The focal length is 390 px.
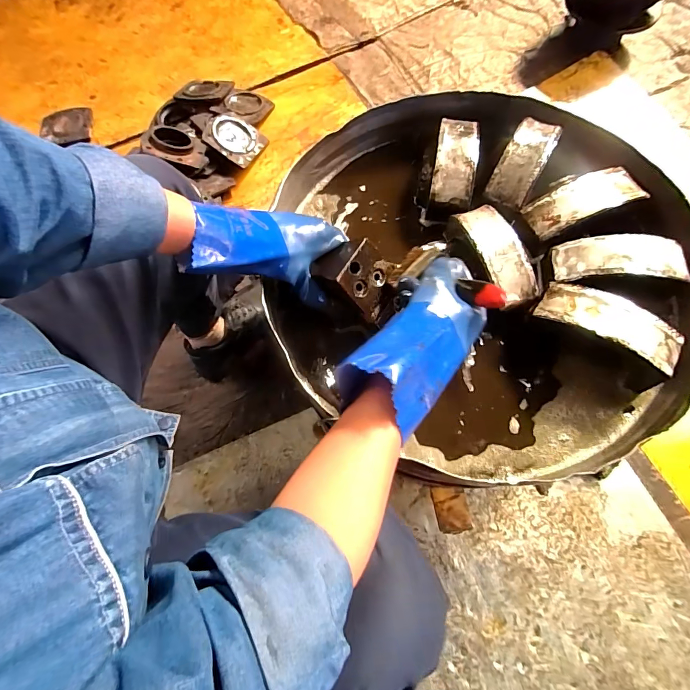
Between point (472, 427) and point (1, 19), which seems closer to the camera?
point (472, 427)

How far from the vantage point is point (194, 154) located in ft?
3.377

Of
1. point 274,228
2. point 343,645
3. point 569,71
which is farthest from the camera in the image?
point 569,71

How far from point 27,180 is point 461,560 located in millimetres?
820

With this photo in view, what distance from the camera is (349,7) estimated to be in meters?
1.468

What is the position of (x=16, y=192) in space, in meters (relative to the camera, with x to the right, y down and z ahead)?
(-0.228, -0.106, 0.258)

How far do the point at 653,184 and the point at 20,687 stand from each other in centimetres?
77.8

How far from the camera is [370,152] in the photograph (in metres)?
0.681

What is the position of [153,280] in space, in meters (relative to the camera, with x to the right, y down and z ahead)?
(-0.245, -0.083, 0.482)

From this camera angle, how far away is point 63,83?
1.381m

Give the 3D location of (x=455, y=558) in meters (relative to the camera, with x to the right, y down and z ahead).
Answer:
(0.200, 0.387, 0.735)

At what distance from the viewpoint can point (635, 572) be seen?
732 millimetres

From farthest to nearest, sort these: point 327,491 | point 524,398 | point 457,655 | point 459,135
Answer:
point 457,655 → point 459,135 → point 524,398 → point 327,491

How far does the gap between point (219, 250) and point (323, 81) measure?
1195 millimetres

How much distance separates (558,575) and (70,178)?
0.929 meters

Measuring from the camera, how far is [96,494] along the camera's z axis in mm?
216

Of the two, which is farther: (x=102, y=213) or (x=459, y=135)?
(x=459, y=135)

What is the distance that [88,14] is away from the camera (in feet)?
5.189

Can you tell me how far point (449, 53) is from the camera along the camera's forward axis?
1304 millimetres

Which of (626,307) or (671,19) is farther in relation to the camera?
(671,19)

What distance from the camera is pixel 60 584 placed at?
0.183 meters

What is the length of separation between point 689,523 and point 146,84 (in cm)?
197.0

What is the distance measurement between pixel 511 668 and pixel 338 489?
0.672 meters
